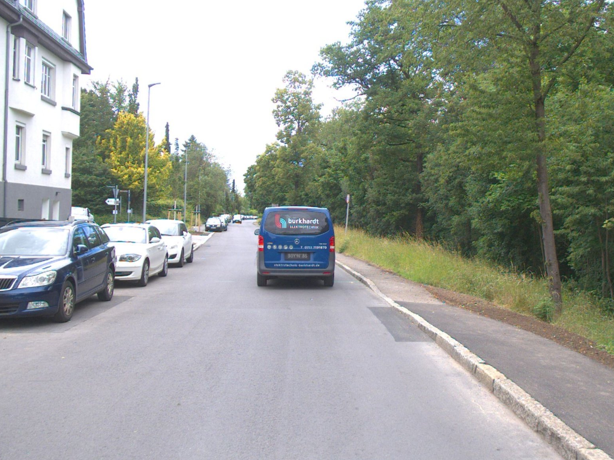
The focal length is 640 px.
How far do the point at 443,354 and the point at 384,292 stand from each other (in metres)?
6.60

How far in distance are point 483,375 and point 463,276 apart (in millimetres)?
11805

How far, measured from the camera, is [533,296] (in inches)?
615

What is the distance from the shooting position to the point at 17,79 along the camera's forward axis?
27883 mm

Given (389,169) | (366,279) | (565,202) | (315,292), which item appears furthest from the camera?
(389,169)

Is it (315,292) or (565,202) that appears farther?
(565,202)

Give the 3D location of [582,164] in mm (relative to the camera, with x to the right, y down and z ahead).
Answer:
(9434, -2154, 21466)

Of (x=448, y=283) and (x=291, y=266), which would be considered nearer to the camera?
(x=291, y=266)

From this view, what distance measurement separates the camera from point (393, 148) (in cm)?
4959

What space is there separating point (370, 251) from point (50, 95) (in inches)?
724

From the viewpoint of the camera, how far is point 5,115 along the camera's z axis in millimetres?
27002

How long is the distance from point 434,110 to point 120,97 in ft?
96.8

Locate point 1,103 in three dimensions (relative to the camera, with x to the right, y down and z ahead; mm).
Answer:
(-12356, -4898, 26531)

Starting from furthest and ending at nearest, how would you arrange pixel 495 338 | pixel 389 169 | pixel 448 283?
pixel 389 169 → pixel 448 283 → pixel 495 338

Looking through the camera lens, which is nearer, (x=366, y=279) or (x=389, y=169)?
(x=366, y=279)

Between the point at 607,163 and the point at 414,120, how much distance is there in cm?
2333

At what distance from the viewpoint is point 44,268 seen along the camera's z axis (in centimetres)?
944

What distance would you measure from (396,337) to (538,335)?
1941 millimetres

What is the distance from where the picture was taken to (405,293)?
14518mm

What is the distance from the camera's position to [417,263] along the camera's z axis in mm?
20218

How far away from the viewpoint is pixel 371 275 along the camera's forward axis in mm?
17727

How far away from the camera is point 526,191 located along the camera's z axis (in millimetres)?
25551

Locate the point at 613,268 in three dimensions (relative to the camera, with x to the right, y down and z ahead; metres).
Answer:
(10.75, 1.28, 21.88)
